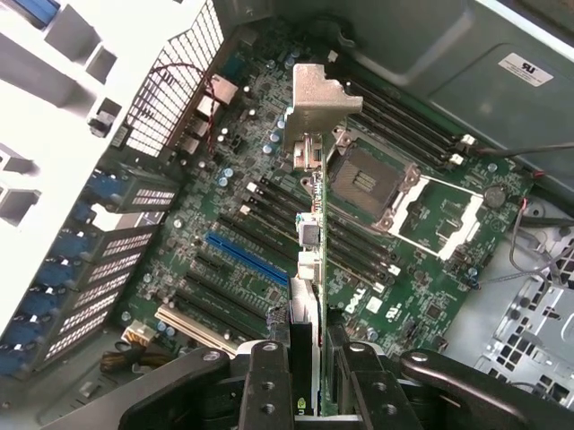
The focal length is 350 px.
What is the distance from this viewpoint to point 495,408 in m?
0.08

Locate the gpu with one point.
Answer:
(309, 242)

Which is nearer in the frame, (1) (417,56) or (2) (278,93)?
(1) (417,56)

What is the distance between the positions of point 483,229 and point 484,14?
0.20 meters

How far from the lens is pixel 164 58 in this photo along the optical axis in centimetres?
21.4

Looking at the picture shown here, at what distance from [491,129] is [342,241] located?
165mm

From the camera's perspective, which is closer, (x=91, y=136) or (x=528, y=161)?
(x=91, y=136)

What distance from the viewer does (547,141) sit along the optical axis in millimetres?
280

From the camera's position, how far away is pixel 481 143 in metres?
0.33

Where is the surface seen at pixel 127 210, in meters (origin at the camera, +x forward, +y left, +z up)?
(0.235, 0.106, 0.006)

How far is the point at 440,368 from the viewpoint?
97mm

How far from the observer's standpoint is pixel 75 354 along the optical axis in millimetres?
272

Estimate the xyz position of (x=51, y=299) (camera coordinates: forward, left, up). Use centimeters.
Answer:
(21.5, 14.5, -4.9)

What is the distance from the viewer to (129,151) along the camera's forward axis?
23.7 centimetres

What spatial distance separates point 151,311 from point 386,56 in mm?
311

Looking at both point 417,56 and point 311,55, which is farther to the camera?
point 311,55

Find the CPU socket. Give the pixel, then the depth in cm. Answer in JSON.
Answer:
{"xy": [369, 184], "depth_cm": 32.8}

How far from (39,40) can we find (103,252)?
9.58 inches

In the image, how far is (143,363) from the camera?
0.30 meters
